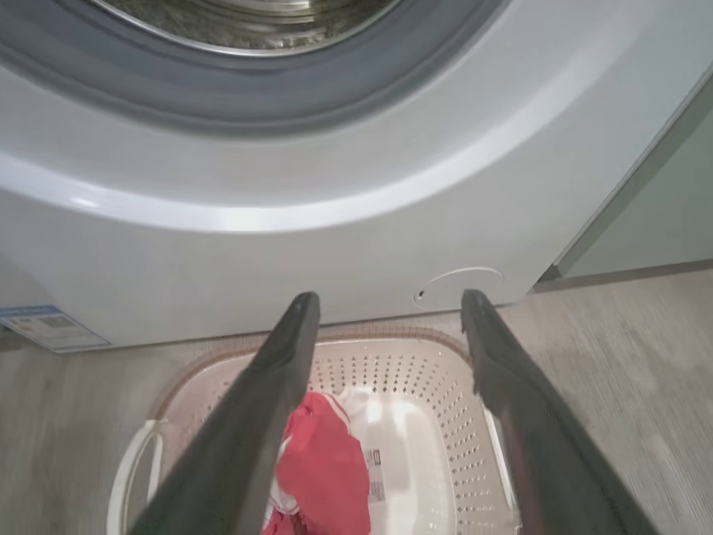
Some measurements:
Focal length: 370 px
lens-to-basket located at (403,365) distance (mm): 402
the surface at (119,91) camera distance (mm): 226
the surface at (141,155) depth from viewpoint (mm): 262
